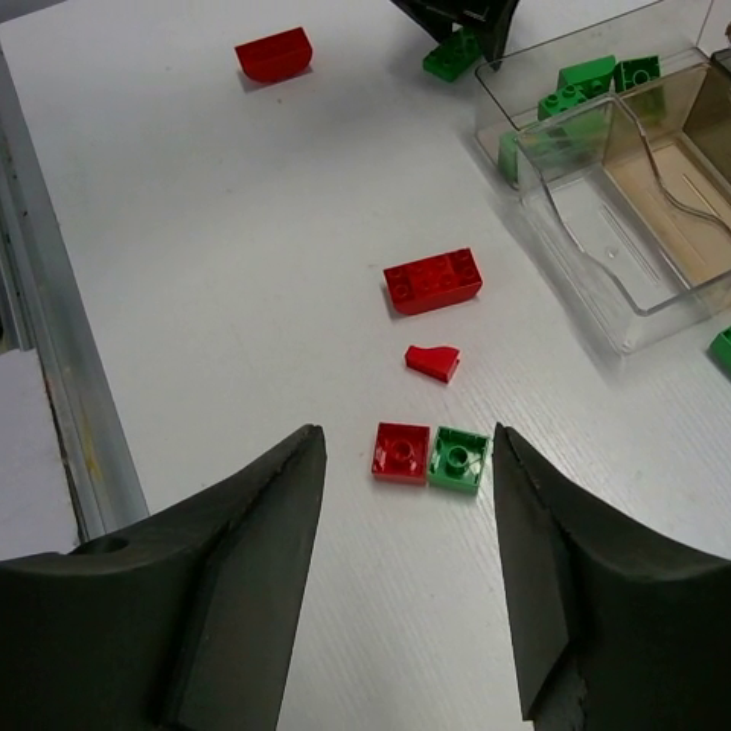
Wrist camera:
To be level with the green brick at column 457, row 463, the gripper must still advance 10.6 cm.
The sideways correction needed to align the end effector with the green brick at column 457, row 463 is 2.1 cm right.
